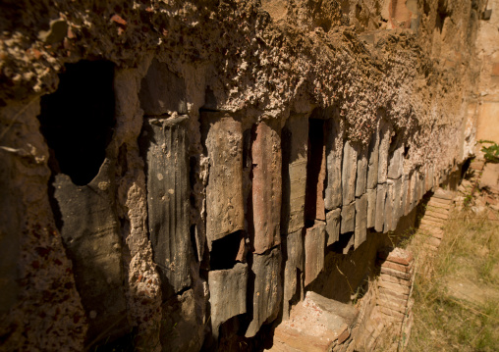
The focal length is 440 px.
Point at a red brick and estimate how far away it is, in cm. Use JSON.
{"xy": [396, 274], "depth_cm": 261.8}
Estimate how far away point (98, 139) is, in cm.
84.1
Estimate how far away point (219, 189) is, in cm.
100.9
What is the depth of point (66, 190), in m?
0.728
